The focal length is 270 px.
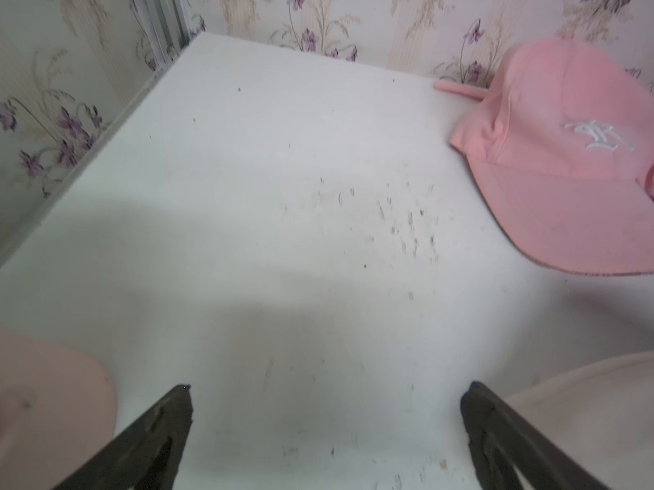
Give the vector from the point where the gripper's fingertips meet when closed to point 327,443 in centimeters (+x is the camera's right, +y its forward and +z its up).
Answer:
(0.0, 5.8, -5.3)

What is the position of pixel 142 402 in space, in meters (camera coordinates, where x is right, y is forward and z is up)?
(-0.103, 0.155, -0.082)

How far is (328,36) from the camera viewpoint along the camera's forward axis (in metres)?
0.382

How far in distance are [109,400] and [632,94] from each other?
47.0 cm

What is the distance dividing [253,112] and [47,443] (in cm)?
27.5

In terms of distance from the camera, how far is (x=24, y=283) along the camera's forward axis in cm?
18.1

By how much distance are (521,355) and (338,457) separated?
13.7 cm

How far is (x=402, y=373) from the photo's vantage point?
0.575ft

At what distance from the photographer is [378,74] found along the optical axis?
1.189ft

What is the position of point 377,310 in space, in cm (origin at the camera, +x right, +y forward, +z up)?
(3.6, 19.5, -4.3)

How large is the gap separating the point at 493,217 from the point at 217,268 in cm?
24.1

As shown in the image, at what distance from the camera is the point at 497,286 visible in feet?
0.703

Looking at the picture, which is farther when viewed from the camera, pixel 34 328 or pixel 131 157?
pixel 131 157

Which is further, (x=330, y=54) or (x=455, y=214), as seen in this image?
(x=330, y=54)

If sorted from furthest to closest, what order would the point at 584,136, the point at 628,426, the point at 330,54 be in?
the point at 330,54, the point at 584,136, the point at 628,426

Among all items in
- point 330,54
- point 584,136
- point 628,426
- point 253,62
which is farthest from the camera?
point 330,54

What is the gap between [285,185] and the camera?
9.56 inches

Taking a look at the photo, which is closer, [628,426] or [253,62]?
[628,426]

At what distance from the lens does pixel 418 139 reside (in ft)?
0.980

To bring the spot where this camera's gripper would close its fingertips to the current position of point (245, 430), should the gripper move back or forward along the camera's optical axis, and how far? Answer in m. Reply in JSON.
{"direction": "forward", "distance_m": 0.057}

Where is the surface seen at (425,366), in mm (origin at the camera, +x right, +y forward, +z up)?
(64, 179, -73)

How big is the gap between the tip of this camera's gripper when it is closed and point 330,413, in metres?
0.078

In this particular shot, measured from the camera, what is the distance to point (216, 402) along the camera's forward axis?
15.9 centimetres

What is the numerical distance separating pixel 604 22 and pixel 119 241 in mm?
576

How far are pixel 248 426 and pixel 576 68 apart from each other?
405 millimetres

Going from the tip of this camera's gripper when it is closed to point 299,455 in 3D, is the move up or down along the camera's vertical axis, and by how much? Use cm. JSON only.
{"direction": "down", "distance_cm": 5.7}

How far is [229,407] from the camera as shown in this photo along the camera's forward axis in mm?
158
